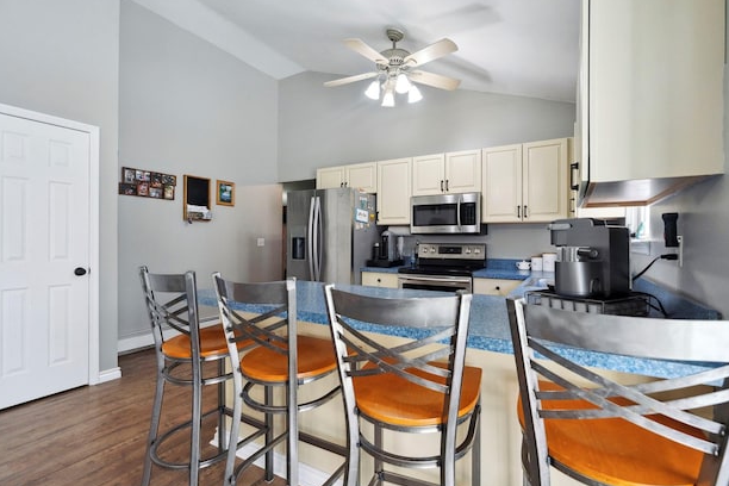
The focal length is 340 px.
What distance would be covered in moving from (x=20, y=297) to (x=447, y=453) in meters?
3.17

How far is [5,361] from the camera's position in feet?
8.10

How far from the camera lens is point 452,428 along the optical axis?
34.5 inches

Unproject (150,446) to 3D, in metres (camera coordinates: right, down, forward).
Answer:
(-0.93, 0.89, 1.53)

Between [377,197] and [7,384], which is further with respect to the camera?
[377,197]

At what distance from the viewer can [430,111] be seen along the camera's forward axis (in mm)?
4166

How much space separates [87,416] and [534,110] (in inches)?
182

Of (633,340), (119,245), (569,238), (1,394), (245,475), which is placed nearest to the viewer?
(633,340)

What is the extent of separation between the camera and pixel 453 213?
11.9ft

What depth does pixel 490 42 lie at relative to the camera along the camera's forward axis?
2565mm

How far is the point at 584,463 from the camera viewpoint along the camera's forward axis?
716mm

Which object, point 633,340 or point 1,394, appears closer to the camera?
point 633,340

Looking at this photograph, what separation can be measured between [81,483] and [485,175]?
146 inches

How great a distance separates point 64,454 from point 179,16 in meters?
4.26

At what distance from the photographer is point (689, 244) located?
51.9 inches

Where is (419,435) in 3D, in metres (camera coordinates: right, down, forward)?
(0.23, 0.79, 1.42)

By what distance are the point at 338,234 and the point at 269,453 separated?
7.99 ft

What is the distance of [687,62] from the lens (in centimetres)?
102

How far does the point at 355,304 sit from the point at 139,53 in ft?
14.3

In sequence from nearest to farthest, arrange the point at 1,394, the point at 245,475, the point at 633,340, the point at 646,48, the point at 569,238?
the point at 633,340
the point at 646,48
the point at 569,238
the point at 245,475
the point at 1,394

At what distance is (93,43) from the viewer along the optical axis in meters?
2.94

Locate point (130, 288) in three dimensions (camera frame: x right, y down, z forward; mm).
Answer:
(-2500, 489, 3726)
